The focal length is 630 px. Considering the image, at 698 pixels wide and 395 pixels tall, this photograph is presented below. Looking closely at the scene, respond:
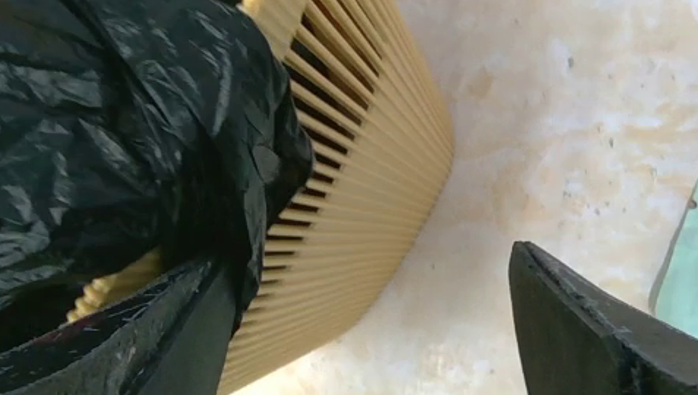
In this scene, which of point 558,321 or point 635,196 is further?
point 635,196

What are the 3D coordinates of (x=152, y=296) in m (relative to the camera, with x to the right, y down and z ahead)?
(-0.032, 0.016, 0.108)

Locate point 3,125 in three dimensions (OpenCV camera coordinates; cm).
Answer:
(-6.3, -1.3, 11.8)

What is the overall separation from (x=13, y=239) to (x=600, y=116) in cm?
34.1

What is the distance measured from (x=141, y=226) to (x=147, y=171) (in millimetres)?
11

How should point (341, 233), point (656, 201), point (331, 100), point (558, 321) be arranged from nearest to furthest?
point (558, 321), point (331, 100), point (341, 233), point (656, 201)

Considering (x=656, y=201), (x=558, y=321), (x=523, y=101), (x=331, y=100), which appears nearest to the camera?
(x=558, y=321)

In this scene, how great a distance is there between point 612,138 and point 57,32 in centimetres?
33.0

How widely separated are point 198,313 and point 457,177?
29.9cm

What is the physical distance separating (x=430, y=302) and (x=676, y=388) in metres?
0.34

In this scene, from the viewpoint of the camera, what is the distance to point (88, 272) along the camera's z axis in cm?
12.6

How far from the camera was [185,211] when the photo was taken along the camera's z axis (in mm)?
131

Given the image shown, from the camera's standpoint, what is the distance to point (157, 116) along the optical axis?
123mm

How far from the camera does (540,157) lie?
0.39 meters

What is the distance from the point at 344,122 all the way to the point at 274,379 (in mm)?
267

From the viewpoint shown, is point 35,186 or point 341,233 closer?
point 35,186

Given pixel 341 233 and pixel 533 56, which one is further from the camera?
pixel 533 56

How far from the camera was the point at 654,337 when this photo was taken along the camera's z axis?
0.289 feet

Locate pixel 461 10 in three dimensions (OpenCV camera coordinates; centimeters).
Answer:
(7.5, -12.4, 41.2)

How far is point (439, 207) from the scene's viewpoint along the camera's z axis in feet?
1.32

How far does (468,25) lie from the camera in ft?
1.34

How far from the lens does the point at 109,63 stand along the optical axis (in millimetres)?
125

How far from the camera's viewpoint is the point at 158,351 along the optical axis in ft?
0.33
